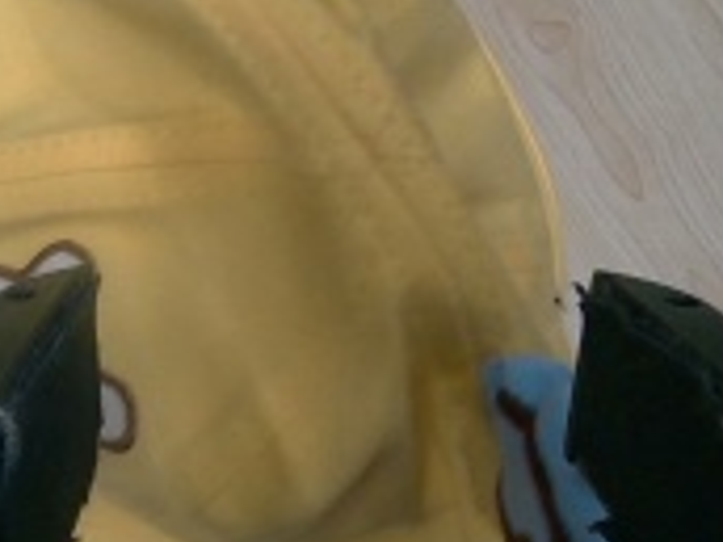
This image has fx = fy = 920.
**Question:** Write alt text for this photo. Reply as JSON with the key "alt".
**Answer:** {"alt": "Blurry close-up of a yellow fabric item on a pale wood-grain surface, with dark gripper fingers on both sides."}

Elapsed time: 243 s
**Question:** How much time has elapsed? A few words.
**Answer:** 243 seconds

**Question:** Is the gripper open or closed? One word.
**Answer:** Open

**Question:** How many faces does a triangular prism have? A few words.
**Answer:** Five faces

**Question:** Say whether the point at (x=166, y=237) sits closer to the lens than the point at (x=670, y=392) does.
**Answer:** No

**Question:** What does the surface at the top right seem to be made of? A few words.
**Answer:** Light wood or wood-look material

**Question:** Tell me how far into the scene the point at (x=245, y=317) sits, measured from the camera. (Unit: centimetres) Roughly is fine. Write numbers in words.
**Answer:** Fourteen centimetres

